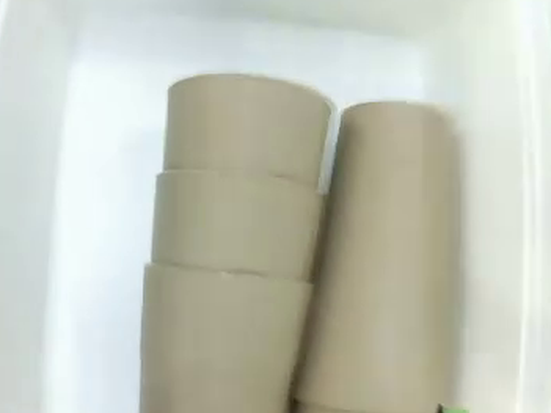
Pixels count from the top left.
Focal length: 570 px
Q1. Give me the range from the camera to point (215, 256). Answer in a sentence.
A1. Point (215, 256) sits 23.2 centimeters from the camera.

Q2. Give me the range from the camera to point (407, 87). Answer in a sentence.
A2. Point (407, 87) sits 34.3 centimeters from the camera.

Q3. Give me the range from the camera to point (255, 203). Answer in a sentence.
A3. Point (255, 203) sits 23.8 centimeters from the camera.

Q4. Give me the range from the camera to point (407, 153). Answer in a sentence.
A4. Point (407, 153) sits 27.2 centimeters from the camera.

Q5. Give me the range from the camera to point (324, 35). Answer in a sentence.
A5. Point (324, 35) sits 34.2 centimeters from the camera.

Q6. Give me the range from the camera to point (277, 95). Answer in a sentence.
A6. Point (277, 95) sits 24.6 centimeters from the camera.

